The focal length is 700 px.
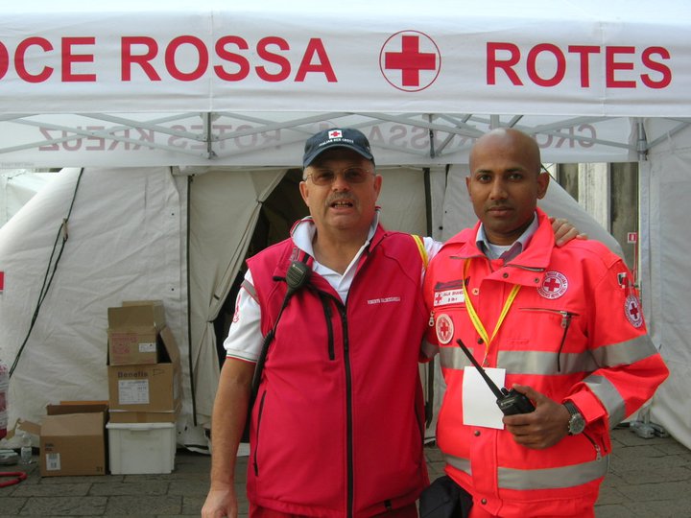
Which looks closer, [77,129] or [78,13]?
[78,13]

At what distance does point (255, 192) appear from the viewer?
18.1ft

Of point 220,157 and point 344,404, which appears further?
point 220,157

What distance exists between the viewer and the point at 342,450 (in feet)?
6.35

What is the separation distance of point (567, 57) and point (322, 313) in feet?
5.70

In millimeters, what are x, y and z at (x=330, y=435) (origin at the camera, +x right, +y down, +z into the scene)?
(-41, 488, 1938)

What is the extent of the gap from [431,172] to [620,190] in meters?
5.85

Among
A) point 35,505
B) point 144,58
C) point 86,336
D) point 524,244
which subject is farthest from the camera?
point 86,336

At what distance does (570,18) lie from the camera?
3027 millimetres

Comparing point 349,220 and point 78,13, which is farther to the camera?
point 78,13

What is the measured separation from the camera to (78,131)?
16.2 ft

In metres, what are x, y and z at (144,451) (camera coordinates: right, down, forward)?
(-1.46, 1.40, 5.11)

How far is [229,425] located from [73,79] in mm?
1620

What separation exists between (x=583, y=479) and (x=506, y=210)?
0.69 metres

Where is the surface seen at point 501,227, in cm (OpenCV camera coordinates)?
(41, -8, 185)

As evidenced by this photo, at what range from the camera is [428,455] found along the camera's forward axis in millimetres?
5523

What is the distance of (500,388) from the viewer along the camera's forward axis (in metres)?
1.71

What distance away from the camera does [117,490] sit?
15.7 feet

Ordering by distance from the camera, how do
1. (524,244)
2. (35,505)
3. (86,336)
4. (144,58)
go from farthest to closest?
(86,336) > (35,505) > (144,58) > (524,244)

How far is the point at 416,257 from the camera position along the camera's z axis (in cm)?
214

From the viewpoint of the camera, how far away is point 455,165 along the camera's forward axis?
5590 millimetres

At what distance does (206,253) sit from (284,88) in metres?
2.86

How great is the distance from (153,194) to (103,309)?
982 millimetres
